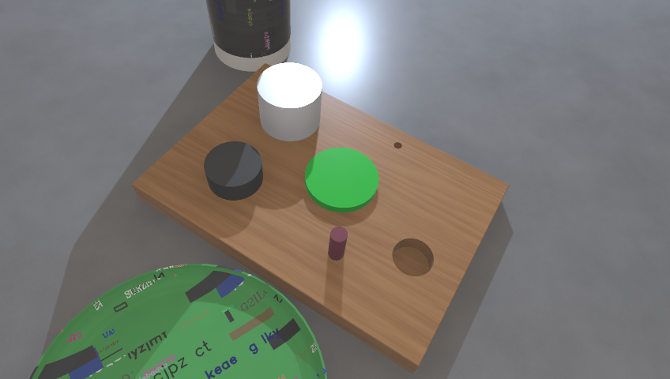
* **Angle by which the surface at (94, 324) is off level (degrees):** 33°
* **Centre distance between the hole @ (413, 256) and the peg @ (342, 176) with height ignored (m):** 0.072 m
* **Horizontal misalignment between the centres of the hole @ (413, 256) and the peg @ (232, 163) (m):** 0.130 m
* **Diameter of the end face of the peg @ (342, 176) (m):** 0.051 m
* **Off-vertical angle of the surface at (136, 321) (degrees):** 90°
